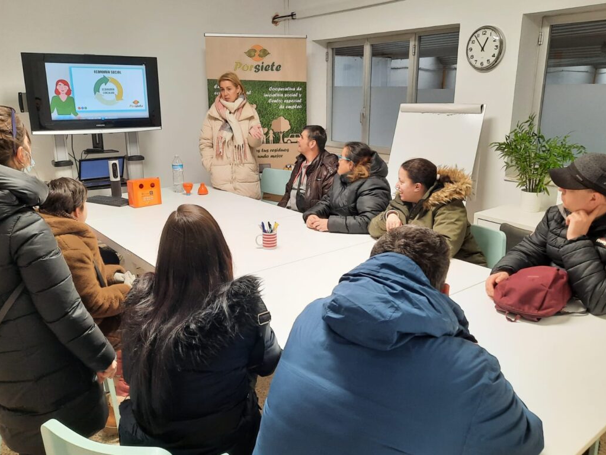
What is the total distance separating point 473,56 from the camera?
3965 millimetres

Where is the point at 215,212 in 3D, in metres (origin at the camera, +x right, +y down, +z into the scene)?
(-0.61, -0.11, 3.28)

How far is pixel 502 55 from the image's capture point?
3777 mm

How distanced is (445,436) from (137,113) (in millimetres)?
4230

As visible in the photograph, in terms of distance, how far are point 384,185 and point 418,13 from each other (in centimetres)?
229

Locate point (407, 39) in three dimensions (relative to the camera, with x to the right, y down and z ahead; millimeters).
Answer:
(1069, -1917, 4831)

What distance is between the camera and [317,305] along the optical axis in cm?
114

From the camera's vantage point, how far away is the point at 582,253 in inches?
68.0

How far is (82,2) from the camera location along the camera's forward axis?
445 centimetres

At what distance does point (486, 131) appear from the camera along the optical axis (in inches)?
157

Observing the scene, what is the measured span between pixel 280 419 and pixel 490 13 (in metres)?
3.86

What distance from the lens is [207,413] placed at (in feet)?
4.06

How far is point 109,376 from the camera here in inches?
63.7

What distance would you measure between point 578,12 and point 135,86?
373 centimetres

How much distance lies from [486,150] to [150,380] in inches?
141

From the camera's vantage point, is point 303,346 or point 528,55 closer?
point 303,346

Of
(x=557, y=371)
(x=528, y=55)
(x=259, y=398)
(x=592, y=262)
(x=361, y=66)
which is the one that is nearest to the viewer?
(x=557, y=371)

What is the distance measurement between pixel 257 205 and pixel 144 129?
170 centimetres

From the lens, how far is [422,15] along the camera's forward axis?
437cm

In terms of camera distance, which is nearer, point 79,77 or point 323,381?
point 323,381

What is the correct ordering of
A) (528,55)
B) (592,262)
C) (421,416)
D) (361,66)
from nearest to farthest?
(421,416), (592,262), (528,55), (361,66)

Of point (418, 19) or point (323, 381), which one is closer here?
point (323, 381)

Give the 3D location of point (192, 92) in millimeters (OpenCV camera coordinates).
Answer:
(-1248, -1520, 5296)
